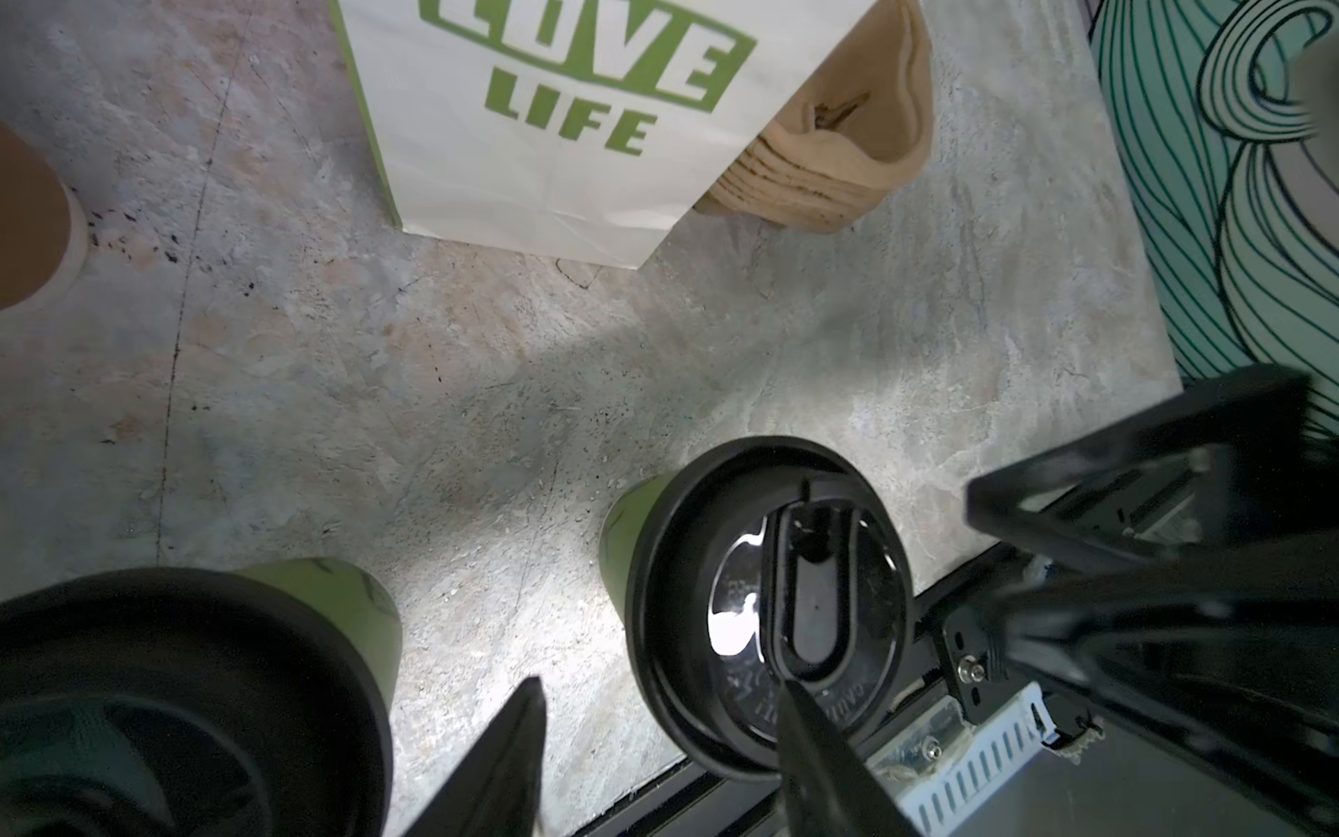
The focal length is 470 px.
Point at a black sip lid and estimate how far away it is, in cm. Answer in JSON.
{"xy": [769, 582], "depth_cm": 11.7}
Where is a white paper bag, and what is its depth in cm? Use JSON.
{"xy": [555, 120], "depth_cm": 13.0}
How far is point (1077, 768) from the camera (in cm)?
32.5
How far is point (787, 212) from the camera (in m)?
0.210
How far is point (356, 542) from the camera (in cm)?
19.3
